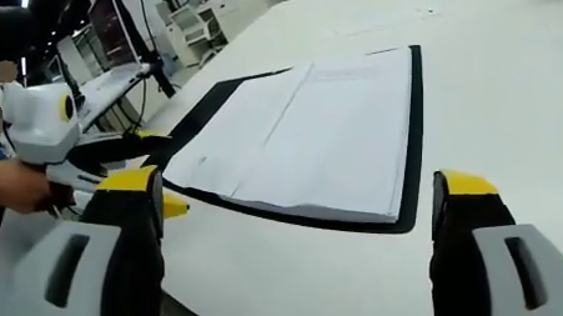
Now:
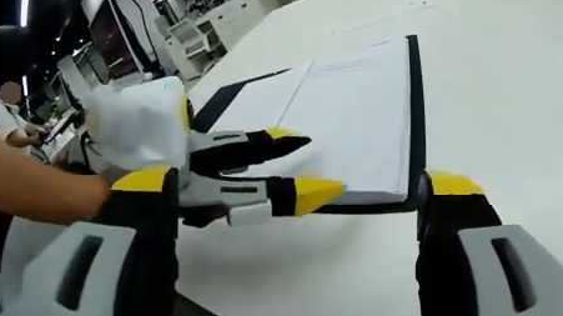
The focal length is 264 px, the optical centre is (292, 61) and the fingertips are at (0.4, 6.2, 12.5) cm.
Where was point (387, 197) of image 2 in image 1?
[378, 218]
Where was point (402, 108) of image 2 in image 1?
[401, 121]
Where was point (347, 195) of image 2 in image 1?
[339, 212]
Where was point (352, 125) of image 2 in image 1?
[349, 136]
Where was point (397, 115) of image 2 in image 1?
[395, 128]
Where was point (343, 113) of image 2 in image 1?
[341, 122]
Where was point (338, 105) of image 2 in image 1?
[337, 113]
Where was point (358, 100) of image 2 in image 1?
[357, 110]
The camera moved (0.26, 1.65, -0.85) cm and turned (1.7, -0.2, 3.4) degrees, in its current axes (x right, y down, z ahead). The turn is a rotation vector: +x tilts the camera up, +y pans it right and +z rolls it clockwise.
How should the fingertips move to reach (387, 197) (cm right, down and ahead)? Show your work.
Same point in image 1: (378, 218)
Lens distortion: too large to triangulate
Depth by eye ≈ 19.3 cm
Right of the camera ≈ 8.1 cm
Down from the camera ≈ 11.7 cm
Offset = (right, down, depth) − fingertips = (8.1, 11.7, 19.3) − (0.4, 6.2, 12.5) = (7.7, 5.5, 6.8) cm
Between the fingers? no
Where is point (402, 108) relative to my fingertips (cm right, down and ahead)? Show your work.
Same point in image 1: (401, 121)
Lens distortion: too large to triangulate
Depth by eye ≈ 27.7 cm
Right of the camera ≈ 12.4 cm
Down from the camera ≈ 5.3 cm
Offset = (right, down, depth) − fingertips = (12.4, 5.3, 27.7) − (0.4, 6.2, 12.5) = (12.0, -0.9, 15.2) cm
Between the fingers? no
